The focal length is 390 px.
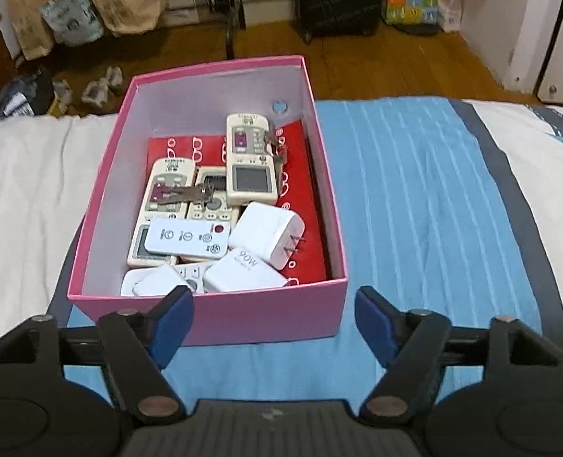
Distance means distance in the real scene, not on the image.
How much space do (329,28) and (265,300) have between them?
1.492 meters

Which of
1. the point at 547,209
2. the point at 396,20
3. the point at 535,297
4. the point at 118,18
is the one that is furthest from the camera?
the point at 396,20

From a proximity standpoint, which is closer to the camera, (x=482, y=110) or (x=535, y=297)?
(x=535, y=297)

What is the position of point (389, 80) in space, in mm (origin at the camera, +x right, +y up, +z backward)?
(393, 530, -1304)

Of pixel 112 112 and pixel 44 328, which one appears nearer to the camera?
pixel 44 328

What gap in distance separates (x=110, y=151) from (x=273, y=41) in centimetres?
134.4

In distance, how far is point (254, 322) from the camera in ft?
0.968

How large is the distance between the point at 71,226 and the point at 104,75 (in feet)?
4.081

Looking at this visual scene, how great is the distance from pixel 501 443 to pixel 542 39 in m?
1.540

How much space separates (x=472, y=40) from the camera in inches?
56.37

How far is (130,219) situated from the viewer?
397 mm

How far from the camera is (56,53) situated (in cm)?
152.7

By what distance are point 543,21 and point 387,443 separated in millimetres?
1518

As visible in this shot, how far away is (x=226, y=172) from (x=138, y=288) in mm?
159

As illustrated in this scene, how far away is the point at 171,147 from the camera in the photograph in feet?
1.532

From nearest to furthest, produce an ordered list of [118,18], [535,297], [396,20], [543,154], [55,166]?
[535,297] → [543,154] → [55,166] → [118,18] → [396,20]

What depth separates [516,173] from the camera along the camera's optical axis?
1.393 feet

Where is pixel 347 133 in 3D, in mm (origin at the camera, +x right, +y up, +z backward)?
(86, 123, -494)

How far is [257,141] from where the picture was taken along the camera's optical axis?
1.471 ft

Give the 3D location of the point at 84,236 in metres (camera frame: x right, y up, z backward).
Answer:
(-0.163, -0.008, -0.295)

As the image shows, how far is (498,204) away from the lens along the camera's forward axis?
1.316 ft

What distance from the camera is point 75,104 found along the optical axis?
127.6 centimetres

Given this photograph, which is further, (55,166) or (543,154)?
(55,166)
